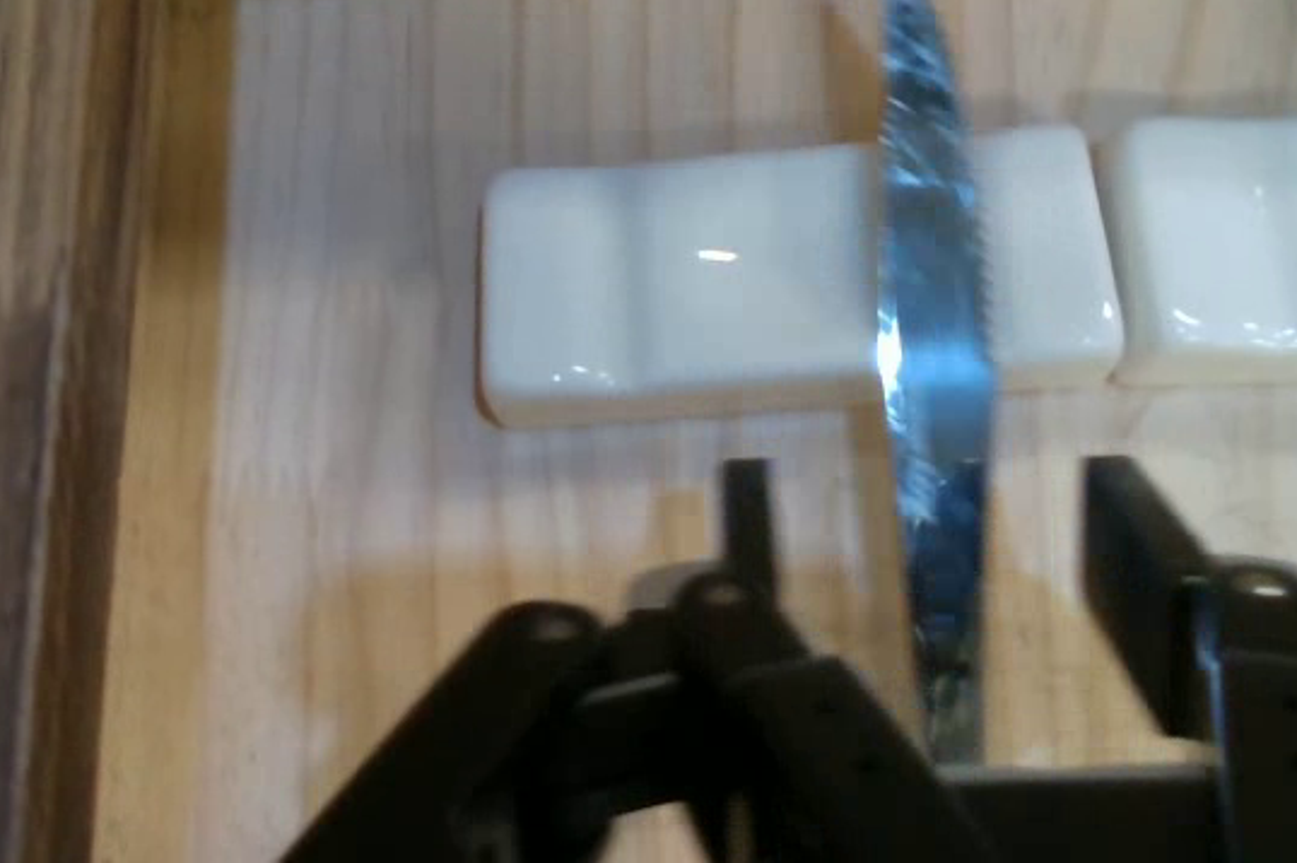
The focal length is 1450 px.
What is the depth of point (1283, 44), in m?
0.265
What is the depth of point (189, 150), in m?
0.273
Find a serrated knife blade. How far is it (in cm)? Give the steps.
Pixel: (931, 333)
Edges: (878, 349), (992, 349)
Apparent span = 992 − 878 = 114 px
True span ≈ 1.8 cm
Distance = focal length × true span ÷ apparent span = 1450 × 1.8 ÷ 114 = 22.9 cm
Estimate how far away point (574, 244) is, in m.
0.245
